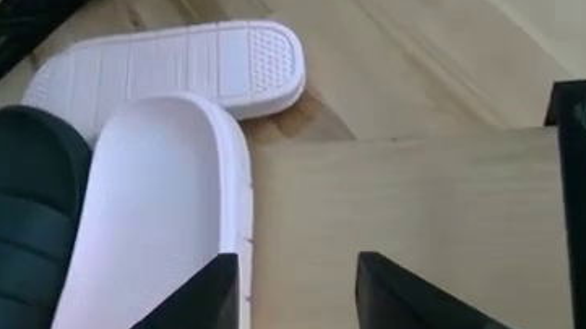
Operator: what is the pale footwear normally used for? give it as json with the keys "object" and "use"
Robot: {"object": "slide sandal", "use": "worn on the foot for casual walking, indoors or out"}
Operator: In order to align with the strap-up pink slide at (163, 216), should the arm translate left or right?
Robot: left
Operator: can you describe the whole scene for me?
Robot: some slide-style footwear is bunched up on the left, including a pale one with its sole facing up, another pale one with its footbed showing, and a dark one at the edge. the surface below is light wood, mostly clear on the right. two black gripper fingers poke in from the bottom.
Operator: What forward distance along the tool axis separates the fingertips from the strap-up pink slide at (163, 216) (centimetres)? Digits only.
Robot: 11.2
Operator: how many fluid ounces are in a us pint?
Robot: 16 us fluid ounces
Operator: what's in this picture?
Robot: a few slide-style sandals, pale and dark, lying on a light wooden surface with a gripper's black fingers at the bottom.
